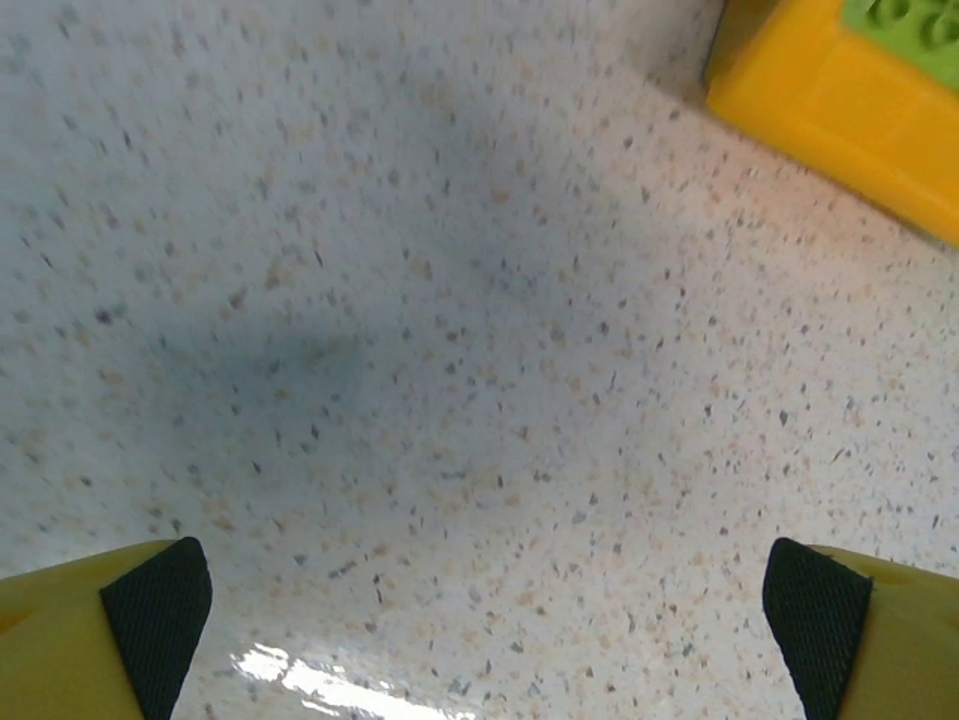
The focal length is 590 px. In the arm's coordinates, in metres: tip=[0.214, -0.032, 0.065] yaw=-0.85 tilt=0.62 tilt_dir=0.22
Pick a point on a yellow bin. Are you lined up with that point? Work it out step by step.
Yellow bin: pixel (839, 105)
Spot straight below the gripper: (419, 511)
Error right in the picture: about 0.092 m
Error up in the picture: about 0.097 m
Picture right, in the arm's axes = (cos(yaw), sin(yaw)) = (cos(-0.85), sin(-0.85)) = (0.660, -0.751)
Picture up, in the arm's axes = (-sin(yaw), cos(yaw)) = (0.751, 0.660)
Move = error right * picture right + error up * picture up = 0.092 * (0.660, -0.751) + 0.097 * (0.751, 0.660) = (0.134, -0.005) m
Target = tip + move = (0.214, -0.032) + (0.134, -0.005) = (0.348, -0.037) m
Length of the move = sqrt(0.134^2 + (-0.005)^2) = 0.134 m
Lined up (within 0.02 m)? 0.134 >= 0.02, so no
